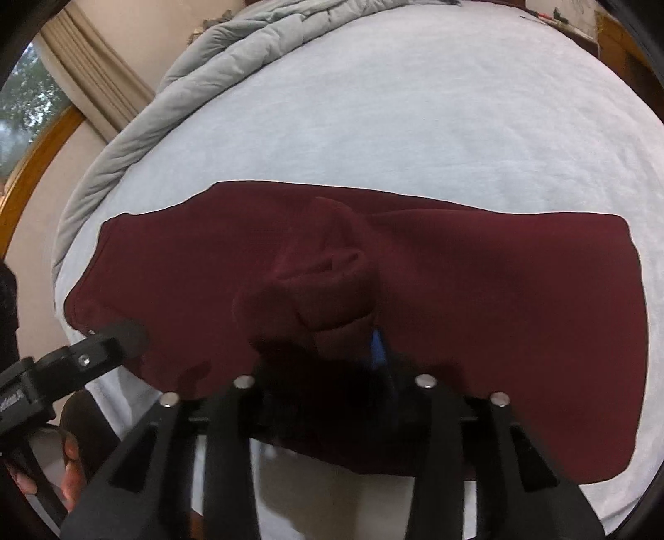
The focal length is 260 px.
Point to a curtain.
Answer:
(91, 79)

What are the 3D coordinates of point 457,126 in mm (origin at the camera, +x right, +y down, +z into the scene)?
(125, -149, 199)

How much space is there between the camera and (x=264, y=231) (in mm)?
203

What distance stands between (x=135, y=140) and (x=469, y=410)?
2.725 feet

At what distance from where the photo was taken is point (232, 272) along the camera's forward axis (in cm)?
19.4

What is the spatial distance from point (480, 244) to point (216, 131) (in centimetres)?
46.6

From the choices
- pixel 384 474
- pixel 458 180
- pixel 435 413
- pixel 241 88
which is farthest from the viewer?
pixel 241 88

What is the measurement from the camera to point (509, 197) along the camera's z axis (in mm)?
150

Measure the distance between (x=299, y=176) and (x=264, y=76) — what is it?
20.60 inches

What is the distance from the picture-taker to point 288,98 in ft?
1.136

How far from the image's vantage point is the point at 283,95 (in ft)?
1.192

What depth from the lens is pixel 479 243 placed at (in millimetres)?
136

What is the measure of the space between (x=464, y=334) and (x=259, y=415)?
4.20 inches

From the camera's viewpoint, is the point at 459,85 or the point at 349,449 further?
the point at 459,85

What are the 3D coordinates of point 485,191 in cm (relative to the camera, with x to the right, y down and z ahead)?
(11.6, -6.3, 15.9)

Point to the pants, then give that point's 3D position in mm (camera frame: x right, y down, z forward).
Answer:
(518, 299), at (107, 14, 116)

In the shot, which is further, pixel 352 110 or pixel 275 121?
pixel 275 121

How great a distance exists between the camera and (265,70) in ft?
1.748

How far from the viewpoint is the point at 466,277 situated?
13.3 cm
